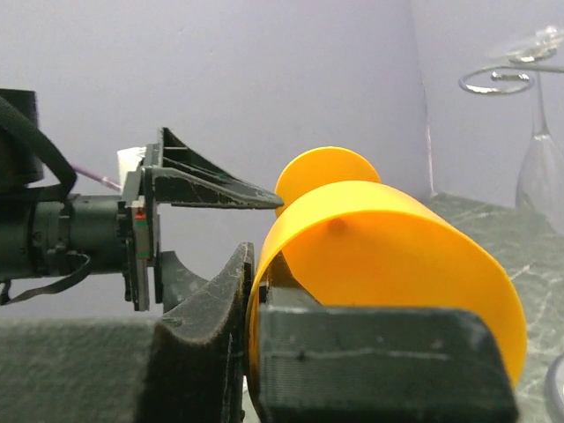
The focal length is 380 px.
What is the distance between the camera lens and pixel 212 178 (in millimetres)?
248

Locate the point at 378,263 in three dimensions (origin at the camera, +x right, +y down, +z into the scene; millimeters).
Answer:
(38, 21, 150)

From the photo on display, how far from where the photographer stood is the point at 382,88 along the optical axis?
0.752 m

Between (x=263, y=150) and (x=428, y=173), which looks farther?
(x=428, y=173)

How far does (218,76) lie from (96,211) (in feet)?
1.323

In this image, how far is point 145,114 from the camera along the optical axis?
555 mm

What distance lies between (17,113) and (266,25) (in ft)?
1.567

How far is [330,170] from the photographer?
249 mm

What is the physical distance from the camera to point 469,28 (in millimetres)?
661

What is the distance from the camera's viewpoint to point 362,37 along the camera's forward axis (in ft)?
2.308

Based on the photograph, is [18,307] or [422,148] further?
[422,148]

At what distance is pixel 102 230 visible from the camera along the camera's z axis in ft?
0.805

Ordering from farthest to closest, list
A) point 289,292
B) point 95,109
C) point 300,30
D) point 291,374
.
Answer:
point 300,30 → point 95,109 → point 289,292 → point 291,374

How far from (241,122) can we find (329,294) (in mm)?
510

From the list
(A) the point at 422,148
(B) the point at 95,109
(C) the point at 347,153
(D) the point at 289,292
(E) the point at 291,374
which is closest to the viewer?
(E) the point at 291,374

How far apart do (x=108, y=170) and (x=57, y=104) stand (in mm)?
107

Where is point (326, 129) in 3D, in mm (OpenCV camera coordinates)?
(82, -152, 707)

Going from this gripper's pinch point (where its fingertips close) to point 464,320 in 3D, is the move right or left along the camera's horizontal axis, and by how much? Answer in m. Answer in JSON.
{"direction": "right", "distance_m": 0.024}

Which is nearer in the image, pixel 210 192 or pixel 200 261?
pixel 210 192

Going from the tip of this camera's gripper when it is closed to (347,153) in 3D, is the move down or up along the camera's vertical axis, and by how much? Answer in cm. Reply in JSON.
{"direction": "up", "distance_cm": 5.5}

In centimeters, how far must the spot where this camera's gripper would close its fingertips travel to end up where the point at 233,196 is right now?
8.8

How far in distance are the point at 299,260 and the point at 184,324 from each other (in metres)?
0.089

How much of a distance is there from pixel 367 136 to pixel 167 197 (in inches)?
23.72

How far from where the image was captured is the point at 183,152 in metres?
0.271

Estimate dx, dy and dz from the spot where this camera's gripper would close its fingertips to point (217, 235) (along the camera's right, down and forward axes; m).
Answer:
(-0.102, 0.023, 0.499)

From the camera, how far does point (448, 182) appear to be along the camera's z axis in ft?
2.751

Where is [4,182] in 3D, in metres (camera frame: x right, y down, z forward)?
(-0.167, -0.017, 0.226)
